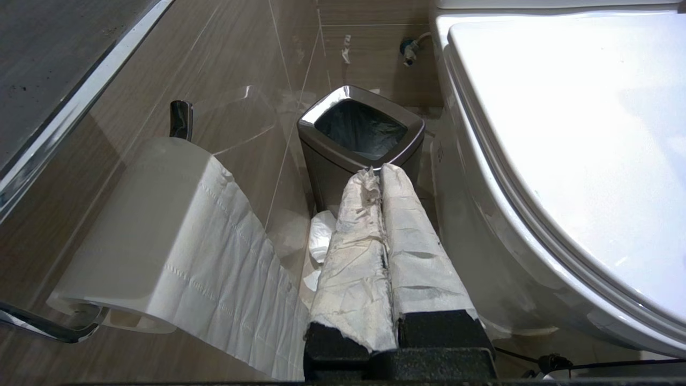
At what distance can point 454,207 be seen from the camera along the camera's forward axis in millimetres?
733

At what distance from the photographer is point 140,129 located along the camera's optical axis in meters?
0.29

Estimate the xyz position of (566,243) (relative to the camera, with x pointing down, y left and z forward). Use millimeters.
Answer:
(44, -221, 342)

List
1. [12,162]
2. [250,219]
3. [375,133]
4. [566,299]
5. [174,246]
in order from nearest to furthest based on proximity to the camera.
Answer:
1. [12,162]
2. [174,246]
3. [250,219]
4. [566,299]
5. [375,133]

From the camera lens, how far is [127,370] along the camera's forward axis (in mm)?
294

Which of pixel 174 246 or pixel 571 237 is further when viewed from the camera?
pixel 571 237

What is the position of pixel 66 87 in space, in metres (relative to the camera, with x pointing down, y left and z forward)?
(-0.035, 0.087, 0.107)

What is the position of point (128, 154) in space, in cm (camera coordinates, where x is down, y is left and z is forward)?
(-3.6, 17.4, 27.6)

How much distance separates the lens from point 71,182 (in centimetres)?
22.7

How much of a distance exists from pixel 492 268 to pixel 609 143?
276 millimetres

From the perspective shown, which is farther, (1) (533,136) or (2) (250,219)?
(1) (533,136)

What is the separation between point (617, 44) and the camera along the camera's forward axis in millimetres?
512

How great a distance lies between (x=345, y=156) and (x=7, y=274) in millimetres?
485

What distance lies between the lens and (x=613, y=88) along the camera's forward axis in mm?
459

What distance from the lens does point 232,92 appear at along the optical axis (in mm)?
446

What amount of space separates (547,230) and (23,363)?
1.434 ft

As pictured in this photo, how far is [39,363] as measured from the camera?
8.64 inches

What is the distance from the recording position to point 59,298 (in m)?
0.17

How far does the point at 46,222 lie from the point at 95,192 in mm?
39

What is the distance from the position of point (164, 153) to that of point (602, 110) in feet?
1.64

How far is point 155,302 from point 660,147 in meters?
0.52

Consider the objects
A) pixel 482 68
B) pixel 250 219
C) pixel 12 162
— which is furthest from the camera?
pixel 482 68

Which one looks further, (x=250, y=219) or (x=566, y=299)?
(x=566, y=299)
